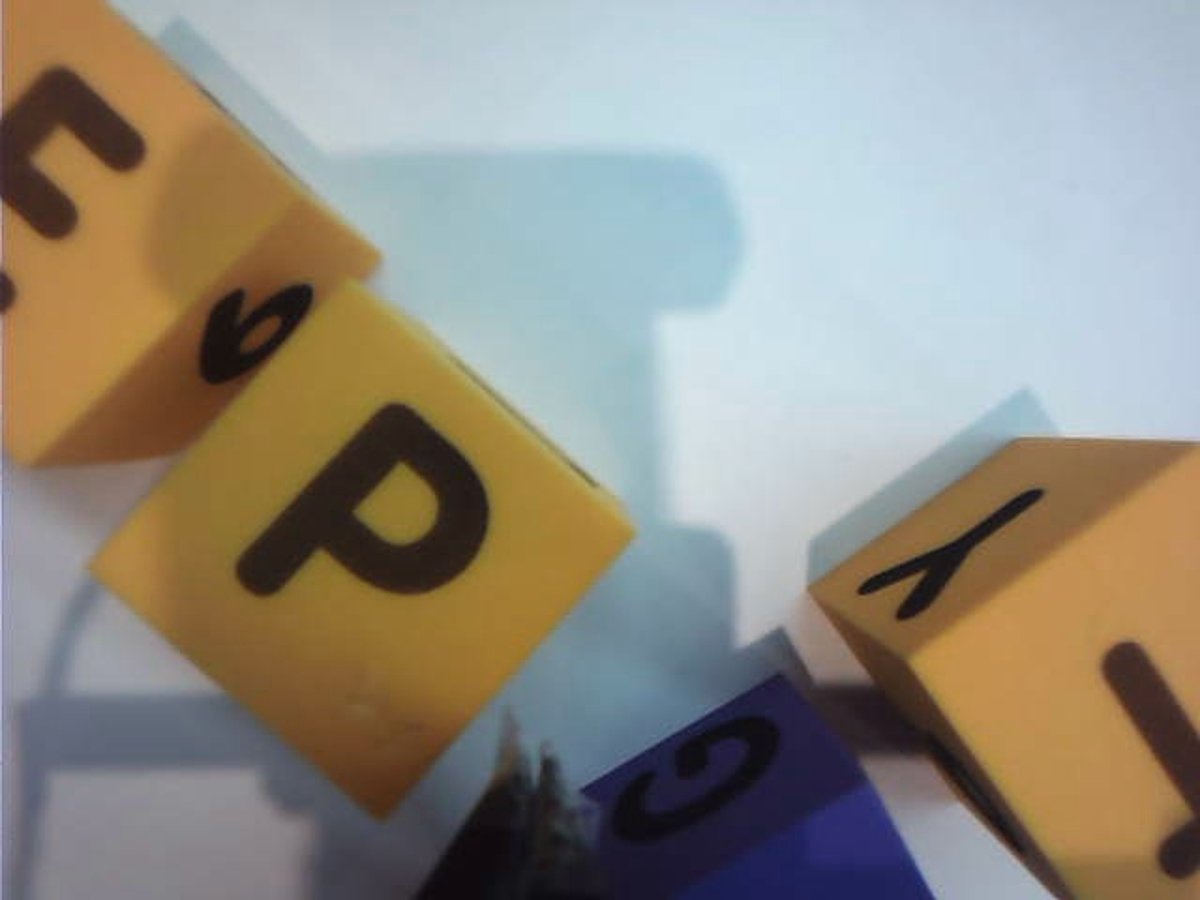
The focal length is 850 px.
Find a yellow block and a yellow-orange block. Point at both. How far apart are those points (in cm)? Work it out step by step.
Yellow block: pixel (368, 542), depth ≈ 10.9 cm
Yellow-orange block: pixel (1022, 614), depth ≈ 11.2 cm
Gap in the image plane ≈ 8.5 cm
Depth gap = 11.2 - 10.9 = 0.3 cm
Distance = √(gap in the image plane² + depth gap²) = √(8.5² + 0.3²) = 8.5 cm
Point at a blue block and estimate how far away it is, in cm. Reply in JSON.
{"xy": [752, 805], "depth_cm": 12.1}
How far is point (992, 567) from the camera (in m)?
0.119
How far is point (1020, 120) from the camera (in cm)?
16.2
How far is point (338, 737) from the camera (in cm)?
10.9
